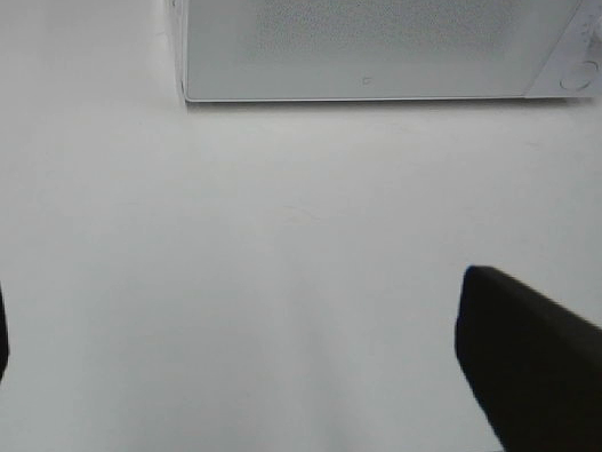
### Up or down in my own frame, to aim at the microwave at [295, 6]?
up

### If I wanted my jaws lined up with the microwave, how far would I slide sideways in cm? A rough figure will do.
right by 5

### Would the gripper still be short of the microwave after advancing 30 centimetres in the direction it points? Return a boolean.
true

